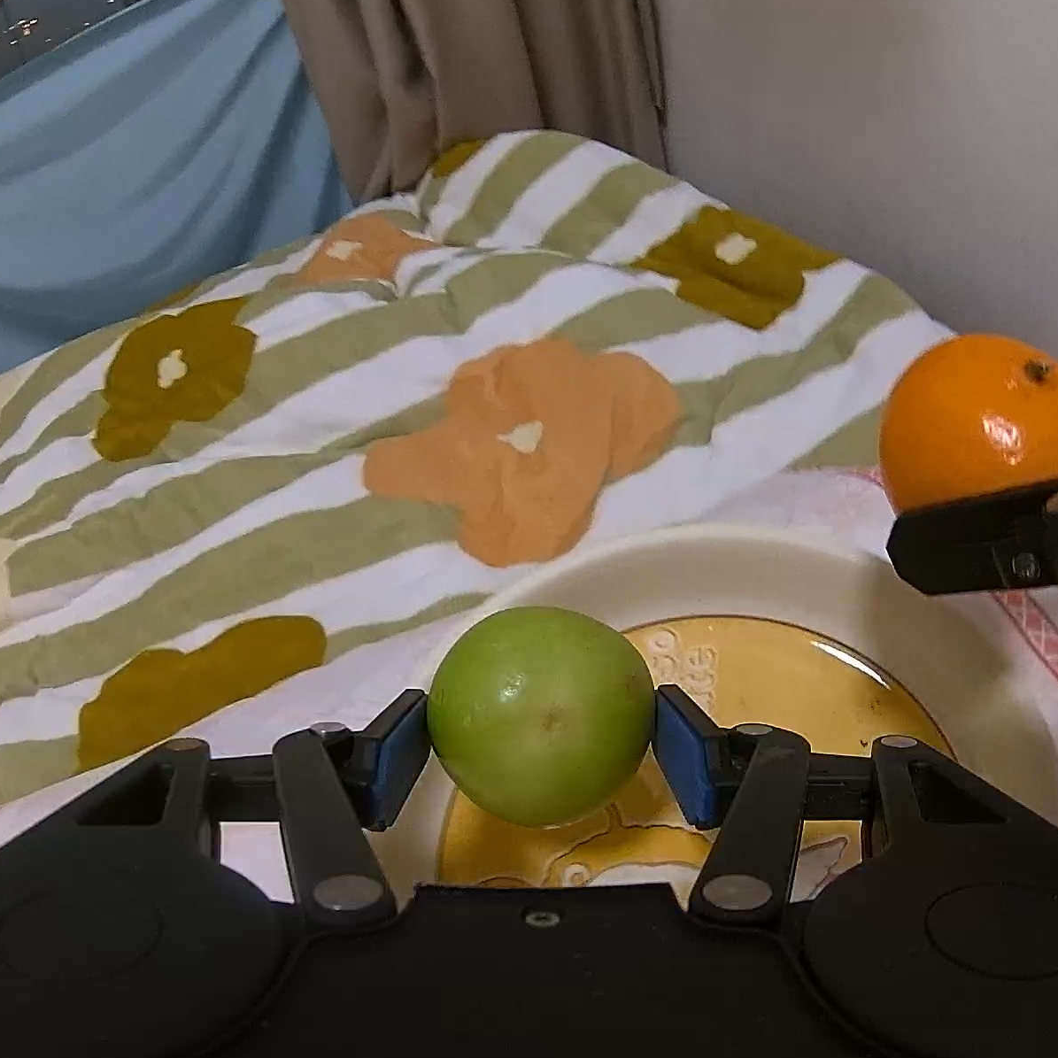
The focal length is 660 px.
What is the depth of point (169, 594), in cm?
53.2
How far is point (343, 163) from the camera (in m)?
1.006
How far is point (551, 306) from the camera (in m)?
0.664
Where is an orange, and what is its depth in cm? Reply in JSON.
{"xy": [984, 415], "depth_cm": 11.0}
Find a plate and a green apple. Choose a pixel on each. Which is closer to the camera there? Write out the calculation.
Plate: pixel (861, 655), depth: about 20.2 cm
Green apple: pixel (542, 698), depth: about 12.8 cm
Compare the depths: 12.8 < 20.2
Closer: green apple
